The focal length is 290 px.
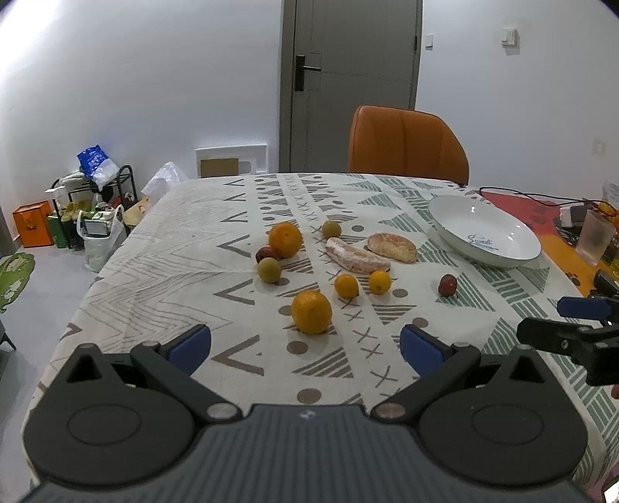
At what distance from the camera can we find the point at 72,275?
1382 mm

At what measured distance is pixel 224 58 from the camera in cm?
134.9

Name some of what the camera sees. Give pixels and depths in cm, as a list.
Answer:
- green-brown fruit (269, 270): 30.7 cm
- table (163, 248): 35.5 cm
- lone red fruit (448, 285): 29.4 cm
- orange chair (406, 145): 89.4 cm

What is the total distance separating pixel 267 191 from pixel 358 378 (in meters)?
0.406

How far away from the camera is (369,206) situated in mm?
488

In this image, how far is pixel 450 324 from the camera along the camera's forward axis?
0.266 metres

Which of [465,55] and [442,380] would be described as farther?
[465,55]

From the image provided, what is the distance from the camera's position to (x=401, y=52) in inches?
56.58

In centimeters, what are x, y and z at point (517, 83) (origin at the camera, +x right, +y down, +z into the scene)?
(87.7, -72.9, 78.7)

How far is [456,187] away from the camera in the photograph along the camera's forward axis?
638 millimetres

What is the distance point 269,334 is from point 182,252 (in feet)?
0.579

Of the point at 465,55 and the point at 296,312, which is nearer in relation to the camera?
the point at 296,312

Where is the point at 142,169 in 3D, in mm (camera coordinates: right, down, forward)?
(-1094, -592, 1629)

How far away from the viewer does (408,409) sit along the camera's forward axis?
0.195 ft

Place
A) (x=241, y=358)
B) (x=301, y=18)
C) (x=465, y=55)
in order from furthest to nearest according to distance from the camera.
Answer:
1. (x=301, y=18)
2. (x=465, y=55)
3. (x=241, y=358)

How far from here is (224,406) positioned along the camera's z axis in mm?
61

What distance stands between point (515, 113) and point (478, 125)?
26.0cm

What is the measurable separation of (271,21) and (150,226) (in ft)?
5.218
